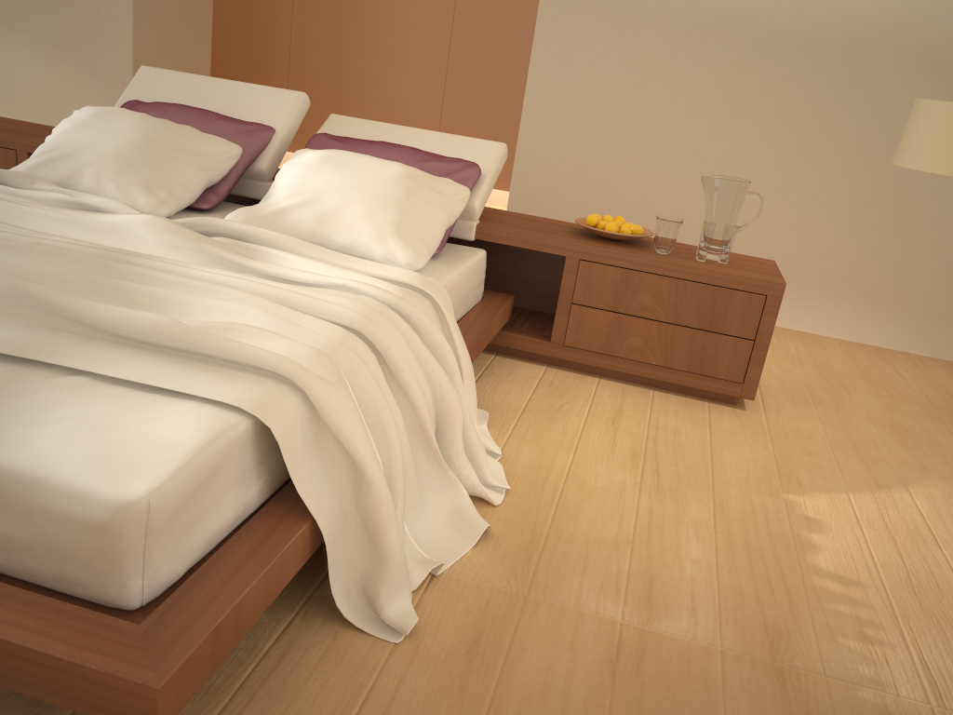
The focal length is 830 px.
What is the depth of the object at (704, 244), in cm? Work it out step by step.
Edge pixels: (712, 222), (704, 261)
Physical size ≈ 16.0 cm
Apparent size = √((712 - 704)² + (261 - 222)²) = 40 px
Depth = focal length · physical size / apparent size = 830 · 16.0 / 40 = 332.0 cm
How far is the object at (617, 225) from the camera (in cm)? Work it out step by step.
Edge pixels: (585, 221), (643, 228)
Physical size ≈ 25.1 cm
Apparent size = √((643 - 585)² + (228 - 221)²) = 58 px
Depth = focal length · physical size / apparent size = 830 · 25.1 / 58 = 359.2 cm
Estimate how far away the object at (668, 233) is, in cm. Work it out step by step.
Edge pixels: (670, 218), (663, 254)
Physical size ≈ 15.0 cm
Apparent size = √((670 - 663)² + (254 - 218)²) = 37 px
Depth = focal length · physical size / apparent size = 830 · 15.0 / 37 = 336.5 cm
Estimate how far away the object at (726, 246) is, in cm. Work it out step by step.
Edge pixels: (732, 223), (720, 263)
Physical size ≈ 16.7 cm
Apparent size = √((732 - 720)² + (263 - 223)²) = 42 px
Depth = focal length · physical size / apparent size = 830 · 16.7 / 42 = 330.0 cm
